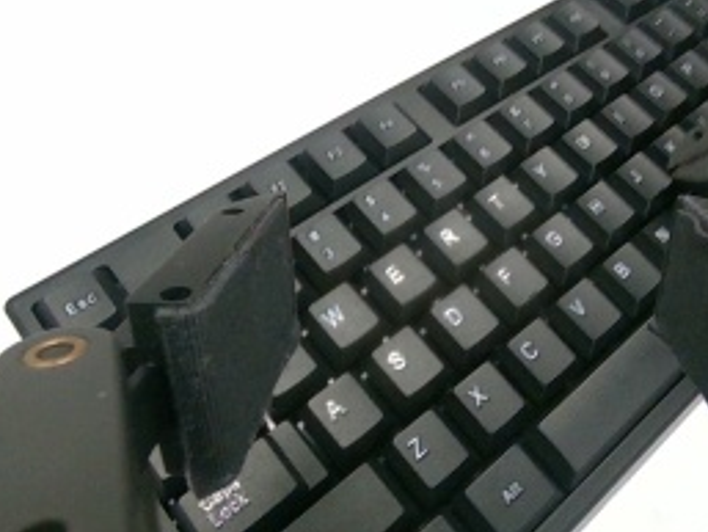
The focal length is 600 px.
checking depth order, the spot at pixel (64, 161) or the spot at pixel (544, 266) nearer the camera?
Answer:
the spot at pixel (544, 266)
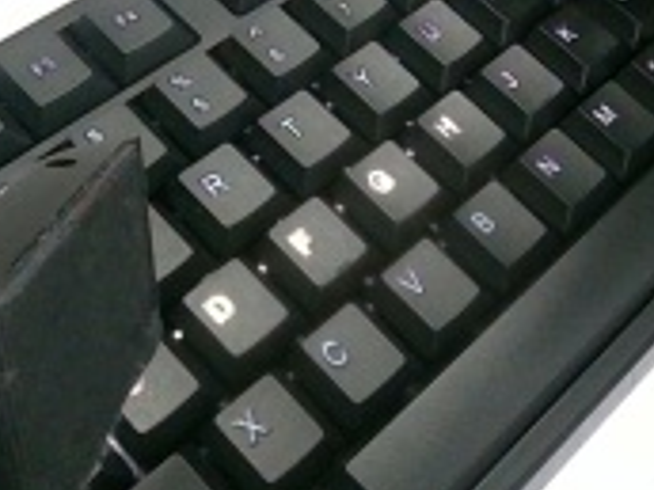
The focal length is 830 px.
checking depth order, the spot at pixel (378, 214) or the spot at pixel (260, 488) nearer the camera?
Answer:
the spot at pixel (260, 488)
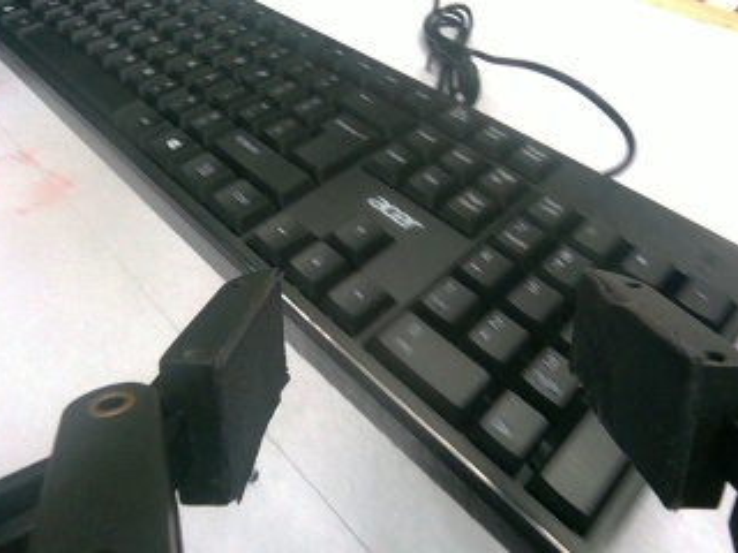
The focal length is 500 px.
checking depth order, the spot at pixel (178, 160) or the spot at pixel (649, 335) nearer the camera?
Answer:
the spot at pixel (649, 335)
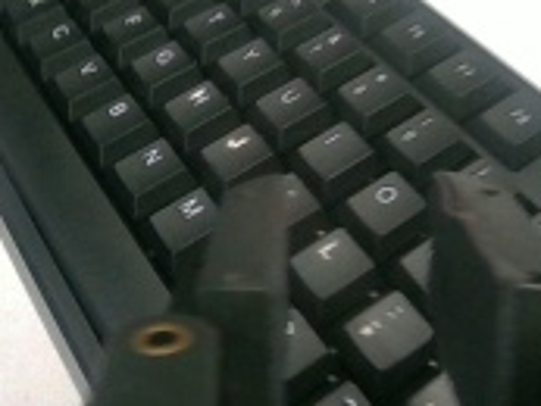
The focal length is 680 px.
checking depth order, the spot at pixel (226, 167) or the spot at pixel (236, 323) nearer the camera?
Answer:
the spot at pixel (236, 323)
